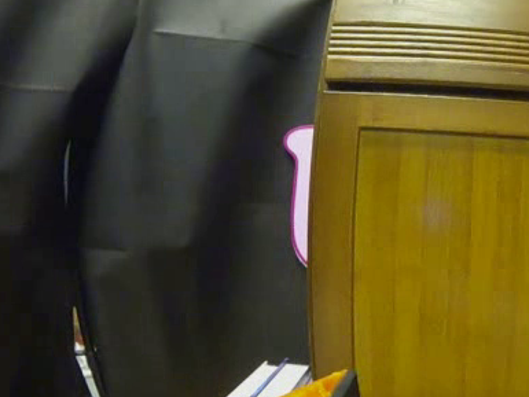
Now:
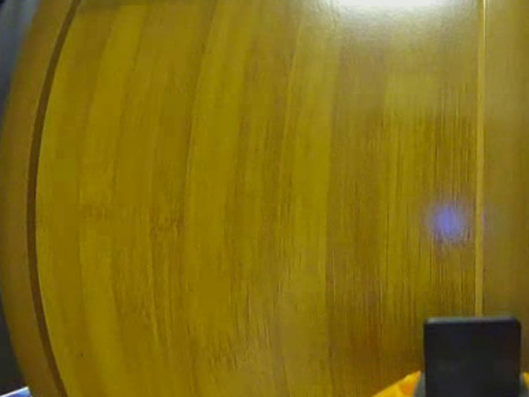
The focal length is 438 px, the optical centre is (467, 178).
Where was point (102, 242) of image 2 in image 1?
[411, 284]
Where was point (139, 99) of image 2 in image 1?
[434, 210]
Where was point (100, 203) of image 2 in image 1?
[410, 265]
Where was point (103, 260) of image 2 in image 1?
[411, 294]
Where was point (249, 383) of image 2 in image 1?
[494, 346]
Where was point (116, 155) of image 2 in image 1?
[421, 239]
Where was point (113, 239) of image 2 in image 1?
[420, 283]
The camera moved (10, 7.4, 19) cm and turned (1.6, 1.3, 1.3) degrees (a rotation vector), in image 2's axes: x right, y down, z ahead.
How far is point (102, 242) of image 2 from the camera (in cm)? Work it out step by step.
Match in image 1: (411, 284)
Lens distortion: too large to triangulate
Estimated depth ~ 13.1 cm
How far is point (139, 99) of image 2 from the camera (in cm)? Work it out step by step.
Match in image 1: (434, 210)
Lens distortion: too large to triangulate
Estimated depth ~ 13.9 cm
